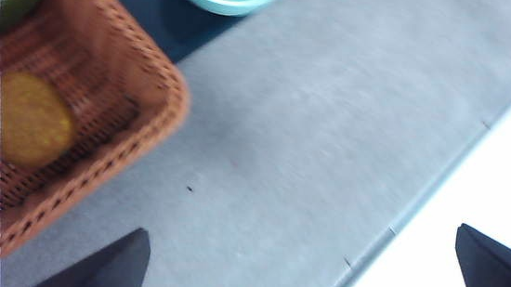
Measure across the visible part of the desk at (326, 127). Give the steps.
True size ≈ 24.5 cm
Edges: (227, 32), (407, 205)
Size in pixels = √((407 - 227)² + (205 - 32)²) = 250 px
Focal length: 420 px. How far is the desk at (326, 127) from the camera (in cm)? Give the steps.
Distance from the camera = focal length × true size / size in pixels = 420 × 24.5 / 250 = 41.2 cm
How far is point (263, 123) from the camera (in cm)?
39.7
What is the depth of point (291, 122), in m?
0.404
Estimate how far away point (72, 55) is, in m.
0.355
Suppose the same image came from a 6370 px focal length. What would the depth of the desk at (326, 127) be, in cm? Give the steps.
Distance from the camera = focal length × true size / size in pixels = 6370 × 24.5 / 250 = 624.3 cm
